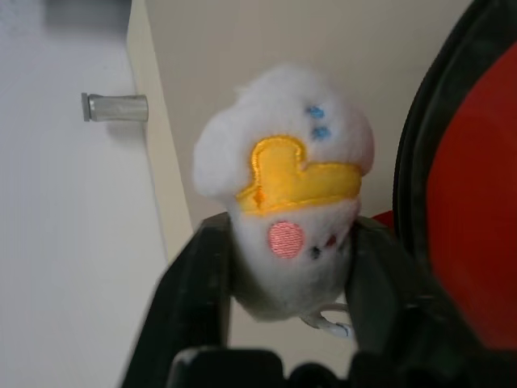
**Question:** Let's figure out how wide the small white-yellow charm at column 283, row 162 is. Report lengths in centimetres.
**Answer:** 4.3 centimeters

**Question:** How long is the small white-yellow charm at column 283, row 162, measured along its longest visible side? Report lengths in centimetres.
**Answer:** 6.6 centimeters

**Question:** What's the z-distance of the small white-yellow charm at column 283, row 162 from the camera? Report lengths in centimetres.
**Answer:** 7.5 centimeters

